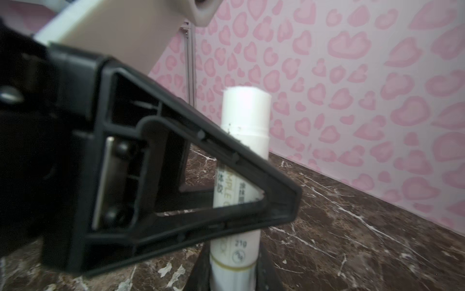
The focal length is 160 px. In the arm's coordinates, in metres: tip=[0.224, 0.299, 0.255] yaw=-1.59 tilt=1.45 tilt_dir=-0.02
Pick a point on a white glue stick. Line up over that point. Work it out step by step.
White glue stick: at (246, 101)
Going straight down, the gripper lands at: (229, 239)
Offset right in the picture ~ 0.004 m
Offset up in the picture ~ 0.020 m
Picture right, in the arm's axes = (cos(yaw), sin(yaw)) = (cos(-1.59), sin(-1.59)) = (-0.019, -1.000)
Picture up, in the arm's axes = (-sin(yaw), cos(yaw)) = (1.000, -0.019)
Move = offset right * picture right + offset up * picture up = 0.004 * (-0.019, -1.000) + 0.020 * (1.000, -0.019) = (0.020, -0.004) m
Target = tip + move = (0.224, 0.299) + (0.020, -0.004) = (0.244, 0.295) m
Length of the move = sqrt(0.020**2 + (-0.004)**2) = 0.02040 m
Already lined up (within 0.02 m)? 0.02040 >= 0.02, so no
